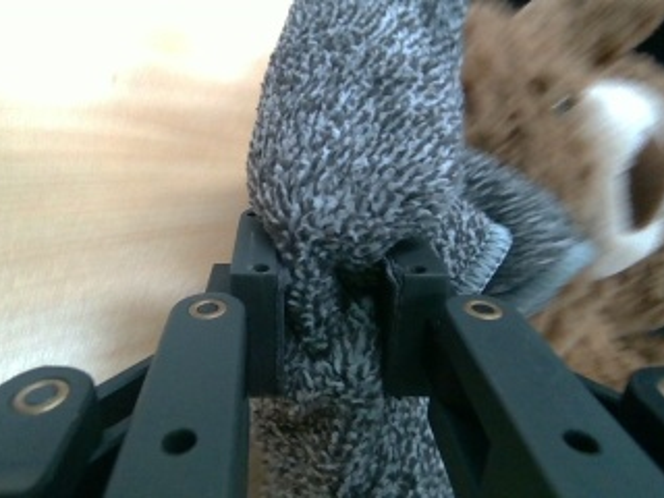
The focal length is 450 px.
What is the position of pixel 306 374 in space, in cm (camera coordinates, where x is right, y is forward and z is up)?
(-0.6, 9.2, -2.6)

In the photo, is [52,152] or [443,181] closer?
[443,181]

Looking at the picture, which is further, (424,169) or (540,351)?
(424,169)

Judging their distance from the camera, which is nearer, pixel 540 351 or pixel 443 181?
pixel 540 351

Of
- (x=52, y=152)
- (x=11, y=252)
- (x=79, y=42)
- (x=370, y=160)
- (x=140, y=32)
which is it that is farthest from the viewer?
(x=140, y=32)

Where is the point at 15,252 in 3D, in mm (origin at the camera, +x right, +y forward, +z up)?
(-95, 126, -1)

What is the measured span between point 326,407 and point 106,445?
45 mm

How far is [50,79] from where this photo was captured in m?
0.17

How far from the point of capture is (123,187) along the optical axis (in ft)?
0.53

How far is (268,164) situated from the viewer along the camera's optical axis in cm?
9.2

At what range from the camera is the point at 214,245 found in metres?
0.17

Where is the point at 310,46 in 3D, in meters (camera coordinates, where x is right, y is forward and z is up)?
(-0.005, 0.095, 0.043)

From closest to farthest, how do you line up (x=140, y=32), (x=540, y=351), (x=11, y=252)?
(x=540, y=351) → (x=11, y=252) → (x=140, y=32)

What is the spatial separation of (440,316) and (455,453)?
22 millimetres

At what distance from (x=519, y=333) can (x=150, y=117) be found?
0.17 metres

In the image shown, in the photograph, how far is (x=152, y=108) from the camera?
0.19 m

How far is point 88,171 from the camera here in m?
0.16

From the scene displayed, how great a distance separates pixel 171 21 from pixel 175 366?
23.6 cm

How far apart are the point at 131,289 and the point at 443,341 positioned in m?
0.10

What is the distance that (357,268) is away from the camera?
94 millimetres

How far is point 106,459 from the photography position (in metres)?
0.06

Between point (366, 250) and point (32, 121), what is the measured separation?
0.459 feet

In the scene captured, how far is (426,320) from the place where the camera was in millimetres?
87
